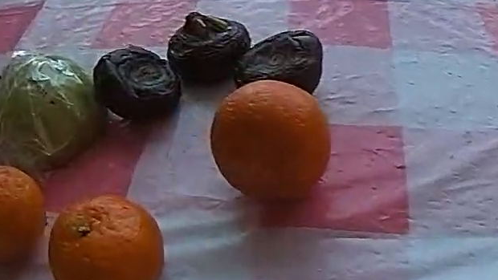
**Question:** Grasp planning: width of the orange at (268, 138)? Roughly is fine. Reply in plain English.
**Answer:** The width across the orange at (268, 138) works out to 42 mm.

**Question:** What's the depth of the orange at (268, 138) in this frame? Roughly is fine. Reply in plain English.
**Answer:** Along the camera's viewing axis, the orange at (268, 138) is 167 mm out.

